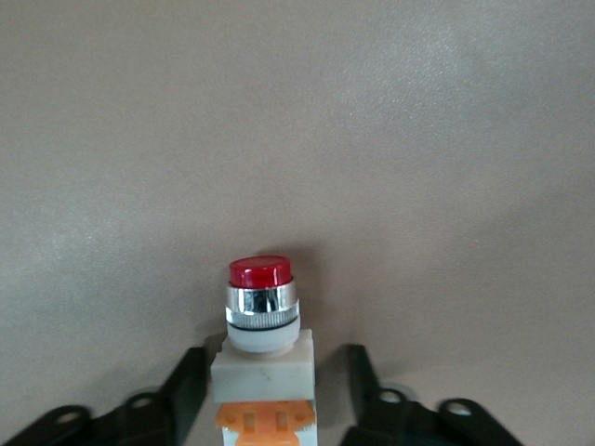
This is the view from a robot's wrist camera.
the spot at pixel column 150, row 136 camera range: 0.14 meters
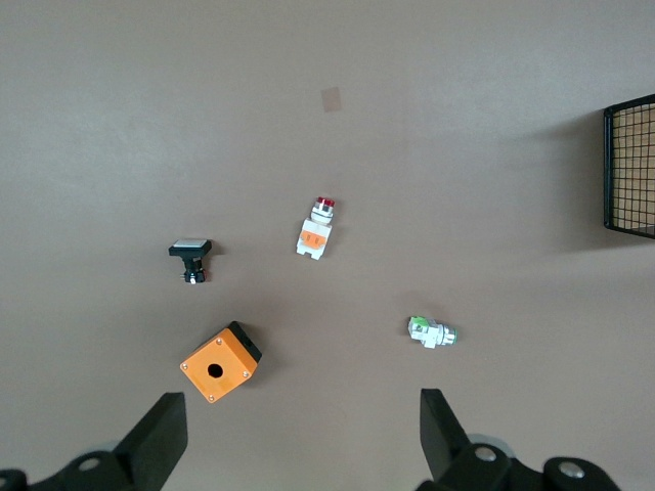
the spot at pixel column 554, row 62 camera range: 0.49 meters
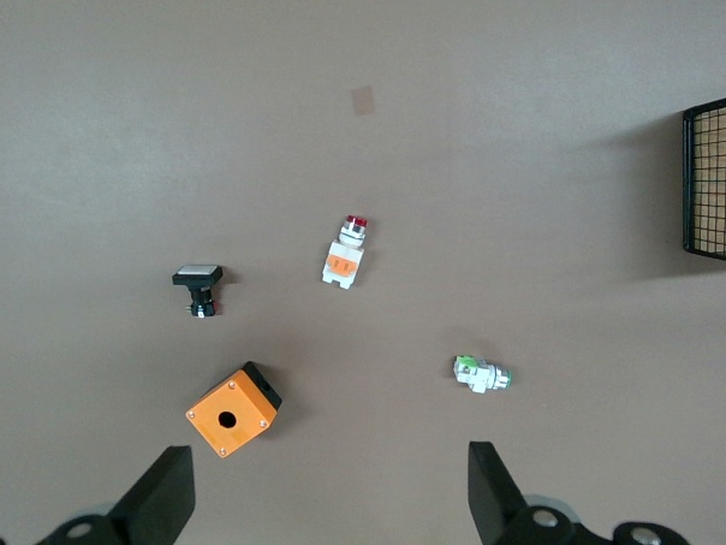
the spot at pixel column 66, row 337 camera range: 0.60 meters
